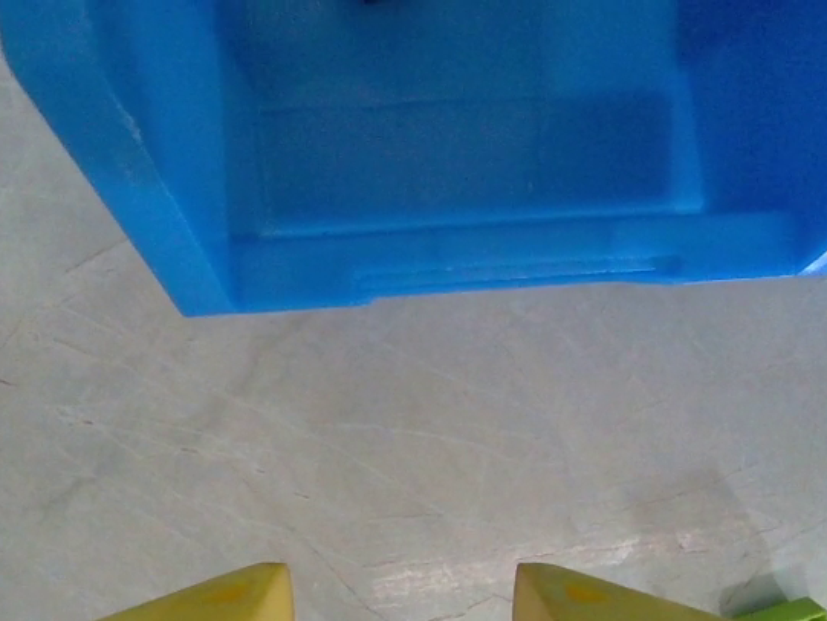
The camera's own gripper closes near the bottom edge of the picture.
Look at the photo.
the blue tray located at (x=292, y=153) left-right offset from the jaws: left 0.03 m
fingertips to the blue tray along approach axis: 0.12 m
